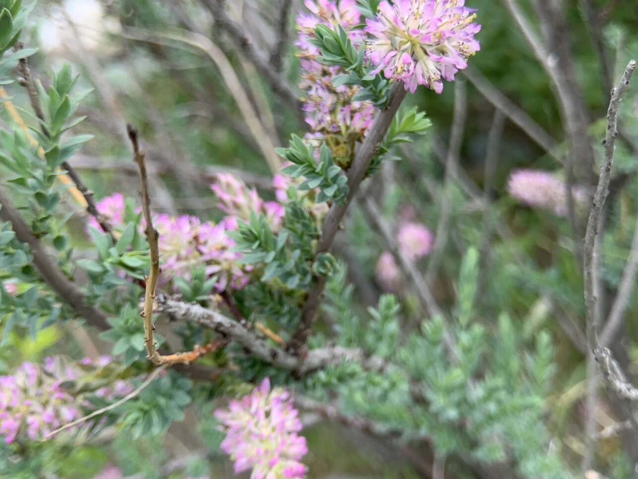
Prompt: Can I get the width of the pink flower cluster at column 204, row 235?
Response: 28 millimetres.

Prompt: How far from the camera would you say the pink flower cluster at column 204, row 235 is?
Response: 274 millimetres.

